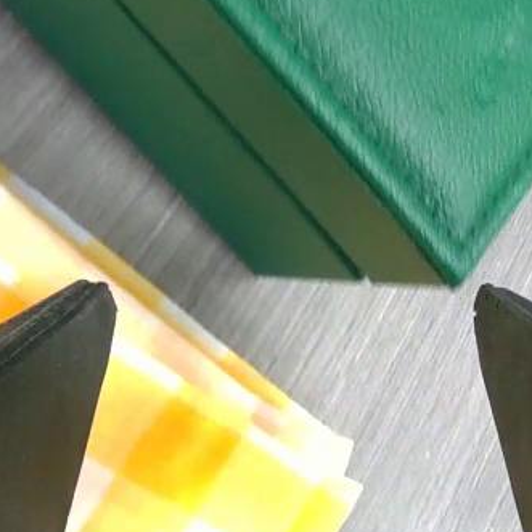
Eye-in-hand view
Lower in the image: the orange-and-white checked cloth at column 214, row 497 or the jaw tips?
the orange-and-white checked cloth at column 214, row 497
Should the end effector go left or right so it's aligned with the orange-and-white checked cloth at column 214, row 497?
left
